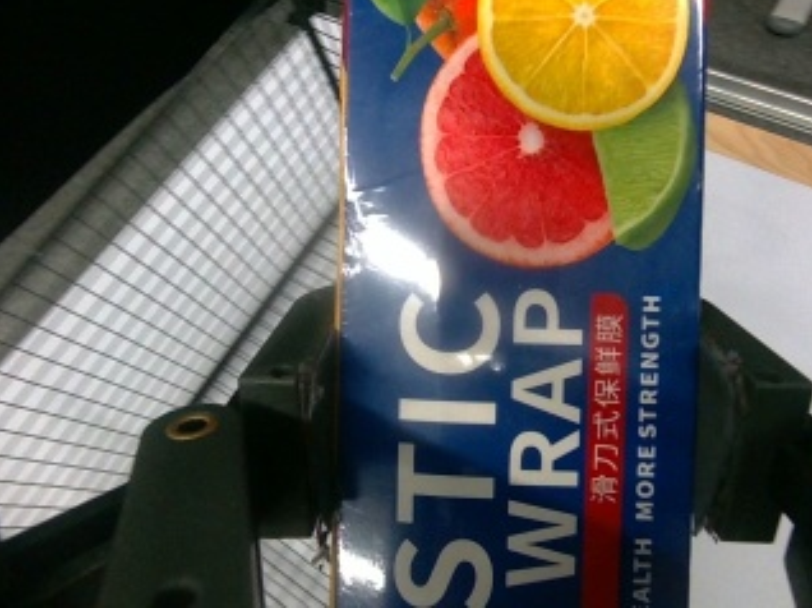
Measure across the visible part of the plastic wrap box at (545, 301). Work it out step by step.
Actual span ≈ 5.0 cm
Edges: (339, 298), (697, 304)
Span in pixels = √((697 − 339)² + (304 − 298)²) = 358 px
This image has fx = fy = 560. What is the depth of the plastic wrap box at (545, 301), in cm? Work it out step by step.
Depth = focal length × actual span / span in pixels = 560 × 5.0 / 358 = 7.8 cm
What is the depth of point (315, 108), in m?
0.46
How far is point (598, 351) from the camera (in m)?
0.08
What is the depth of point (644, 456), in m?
0.08
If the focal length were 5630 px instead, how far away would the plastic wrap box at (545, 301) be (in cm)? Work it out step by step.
Depth = focal length × actual span / span in pixels = 5630 × 5.0 / 358 = 78.6 cm
